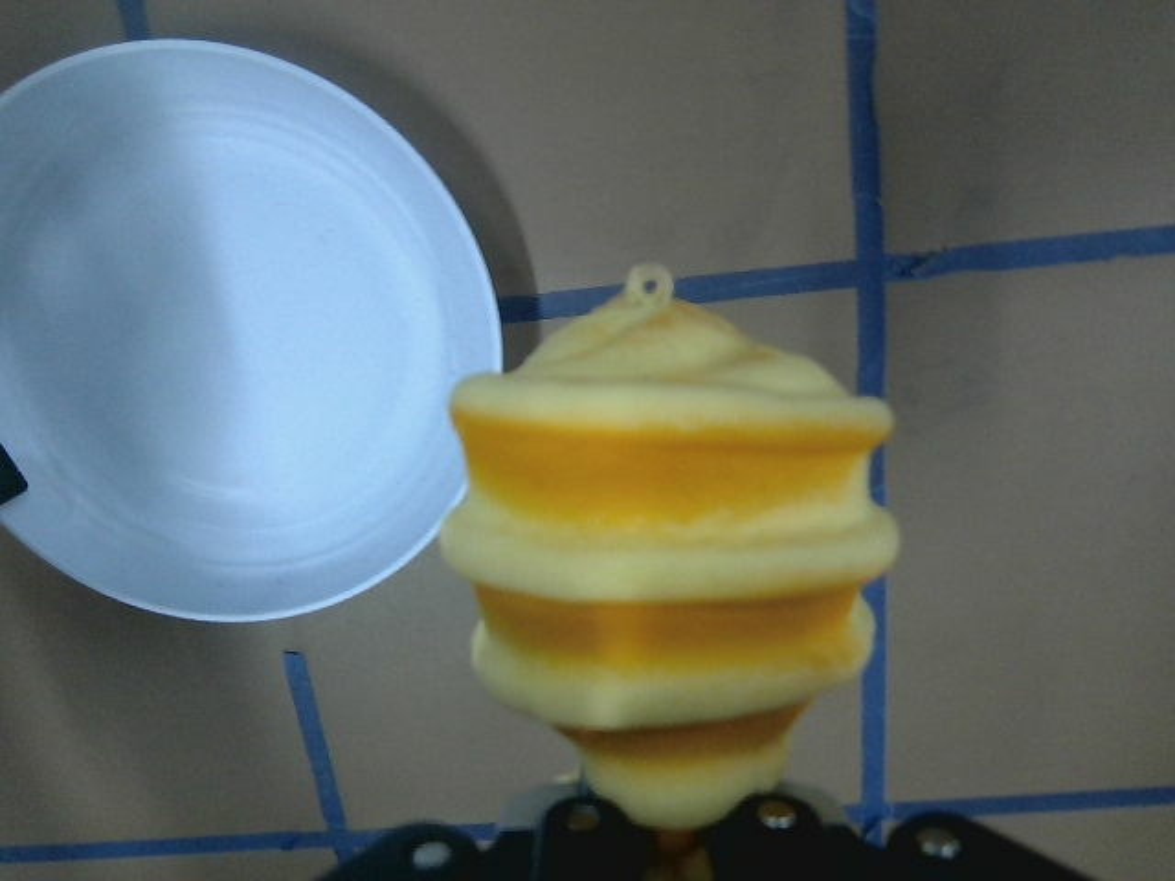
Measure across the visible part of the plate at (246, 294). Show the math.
Real size ~ 20.5 cm
Edges: (250, 50), (250, 619)
Apparent size = 619 - 50 = 569 px
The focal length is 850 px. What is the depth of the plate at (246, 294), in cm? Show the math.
Distance from the camera = focal length * real size / apparent size = 850 * 20.5 / 569 = 30.6 cm
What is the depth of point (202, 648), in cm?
37.4
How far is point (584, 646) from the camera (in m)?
0.105
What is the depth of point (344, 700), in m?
0.378
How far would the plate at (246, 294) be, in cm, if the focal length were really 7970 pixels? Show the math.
Distance from the camera = focal length * real size / apparent size = 7970 * 20.5 / 569 = 287.1 cm
